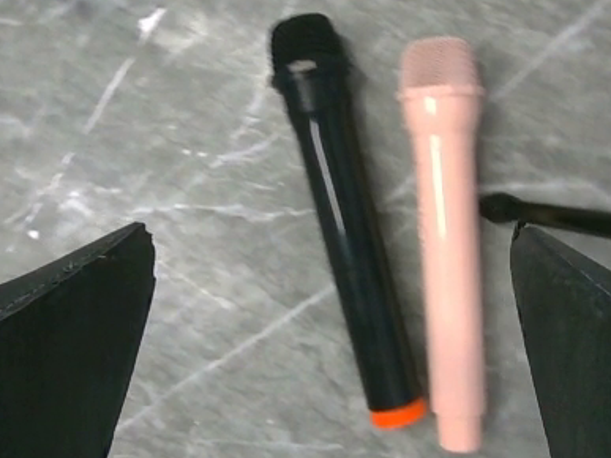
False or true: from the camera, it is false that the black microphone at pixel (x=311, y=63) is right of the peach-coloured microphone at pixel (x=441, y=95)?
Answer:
true
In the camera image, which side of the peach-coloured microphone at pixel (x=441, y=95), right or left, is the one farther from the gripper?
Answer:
right
